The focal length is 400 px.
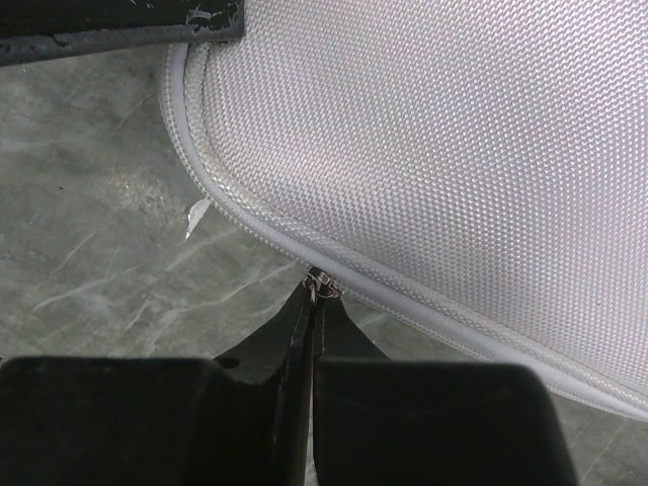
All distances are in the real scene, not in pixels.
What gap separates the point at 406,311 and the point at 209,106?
0.254 feet

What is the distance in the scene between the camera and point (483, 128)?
10.5cm

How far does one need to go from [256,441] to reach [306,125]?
0.08 meters

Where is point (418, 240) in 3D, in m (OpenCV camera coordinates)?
(0.024, 0.000, 0.109)

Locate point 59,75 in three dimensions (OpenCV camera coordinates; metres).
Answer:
(-0.120, -0.073, 0.173)

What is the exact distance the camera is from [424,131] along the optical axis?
0.344ft

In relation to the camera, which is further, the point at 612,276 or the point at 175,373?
the point at 612,276

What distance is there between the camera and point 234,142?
0.348ft

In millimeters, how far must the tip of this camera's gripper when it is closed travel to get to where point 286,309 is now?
37

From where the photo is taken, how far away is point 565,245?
111 millimetres

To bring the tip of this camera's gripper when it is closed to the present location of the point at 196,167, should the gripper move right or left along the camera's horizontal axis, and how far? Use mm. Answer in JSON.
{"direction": "left", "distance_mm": 31}

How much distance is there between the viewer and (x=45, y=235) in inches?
7.28

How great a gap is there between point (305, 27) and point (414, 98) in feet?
0.11

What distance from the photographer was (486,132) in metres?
0.10

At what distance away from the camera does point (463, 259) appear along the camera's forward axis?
0.11m

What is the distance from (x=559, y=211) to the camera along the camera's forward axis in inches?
4.30

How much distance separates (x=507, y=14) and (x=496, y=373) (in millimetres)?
101

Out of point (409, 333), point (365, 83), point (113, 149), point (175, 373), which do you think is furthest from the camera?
point (409, 333)

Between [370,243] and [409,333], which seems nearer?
[370,243]

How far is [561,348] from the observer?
0.12 metres

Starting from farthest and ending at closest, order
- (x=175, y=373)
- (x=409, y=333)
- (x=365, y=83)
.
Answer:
(x=409, y=333) → (x=365, y=83) → (x=175, y=373)

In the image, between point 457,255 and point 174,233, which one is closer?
point 457,255

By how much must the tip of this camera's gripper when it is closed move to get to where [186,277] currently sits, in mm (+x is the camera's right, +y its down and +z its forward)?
(-67, 0, 48)

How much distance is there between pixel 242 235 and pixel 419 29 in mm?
127

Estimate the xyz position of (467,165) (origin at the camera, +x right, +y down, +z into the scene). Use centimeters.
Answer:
(3.6, -2.0, 10.6)

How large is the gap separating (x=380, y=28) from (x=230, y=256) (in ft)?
0.43

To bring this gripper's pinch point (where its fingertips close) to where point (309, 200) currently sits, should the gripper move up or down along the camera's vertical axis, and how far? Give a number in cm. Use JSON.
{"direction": "up", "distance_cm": 2.9}
